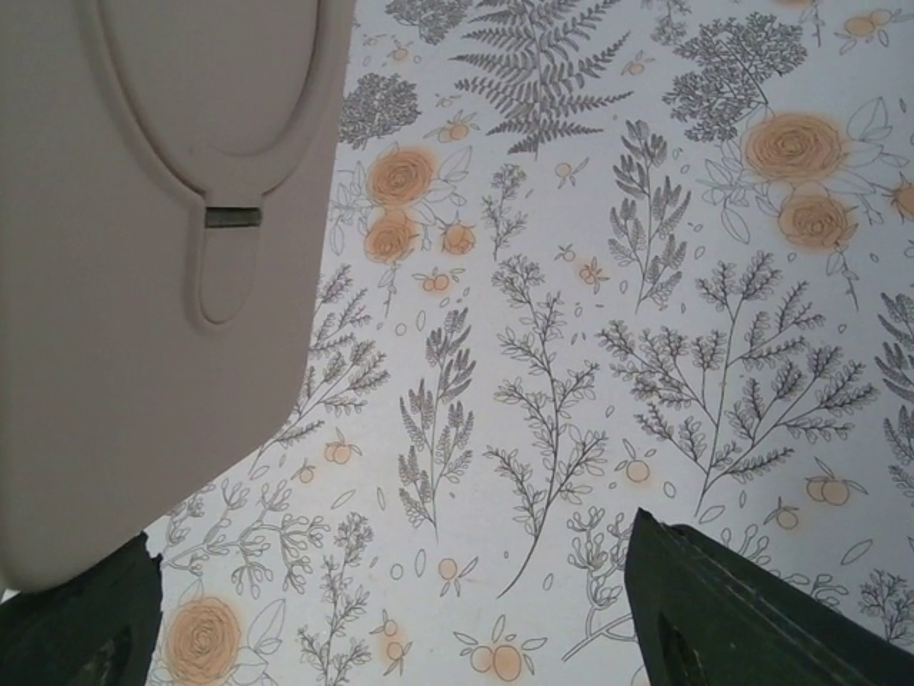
[INFO] the cream phone case at 113,127 lateral offset from jaws (cm; positive means right): -3.0
[INFO] the cream phone case at 113,127 z distance from camera (cm): 6.1
